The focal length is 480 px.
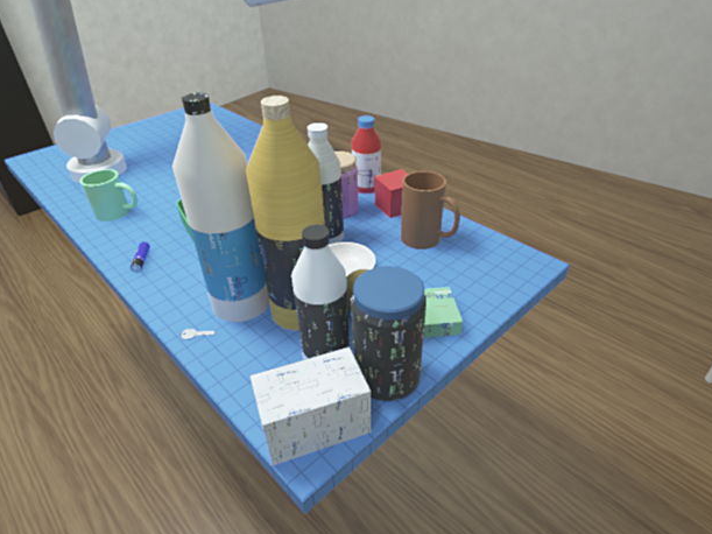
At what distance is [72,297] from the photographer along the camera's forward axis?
191.9 centimetres

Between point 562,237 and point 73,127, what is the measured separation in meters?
1.911

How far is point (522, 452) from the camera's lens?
1.349m

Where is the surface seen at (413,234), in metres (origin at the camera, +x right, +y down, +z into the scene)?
(0.097, -0.054, 0.820)

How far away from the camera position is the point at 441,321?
658mm

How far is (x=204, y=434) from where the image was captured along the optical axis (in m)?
1.418

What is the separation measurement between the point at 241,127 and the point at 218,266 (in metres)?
0.756

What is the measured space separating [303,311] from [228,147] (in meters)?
0.214

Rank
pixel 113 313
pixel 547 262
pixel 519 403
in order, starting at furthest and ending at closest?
pixel 113 313 → pixel 519 403 → pixel 547 262

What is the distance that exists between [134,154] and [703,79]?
239.3 cm

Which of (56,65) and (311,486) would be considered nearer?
(311,486)

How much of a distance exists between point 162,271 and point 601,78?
2.438 metres

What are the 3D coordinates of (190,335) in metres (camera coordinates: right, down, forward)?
(-0.233, 0.096, 0.680)

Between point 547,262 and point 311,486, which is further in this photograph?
point 547,262

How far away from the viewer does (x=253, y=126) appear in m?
1.293

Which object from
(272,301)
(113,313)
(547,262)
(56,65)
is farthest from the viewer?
(113,313)

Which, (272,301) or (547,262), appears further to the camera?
(547,262)

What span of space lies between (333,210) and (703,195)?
2392mm

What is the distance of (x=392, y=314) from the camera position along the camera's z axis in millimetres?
498

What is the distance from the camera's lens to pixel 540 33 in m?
2.499

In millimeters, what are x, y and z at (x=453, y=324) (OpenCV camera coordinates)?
(133, 78, 659)

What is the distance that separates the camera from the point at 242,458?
135.4 cm

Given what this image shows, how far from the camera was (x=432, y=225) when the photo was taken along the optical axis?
807 millimetres
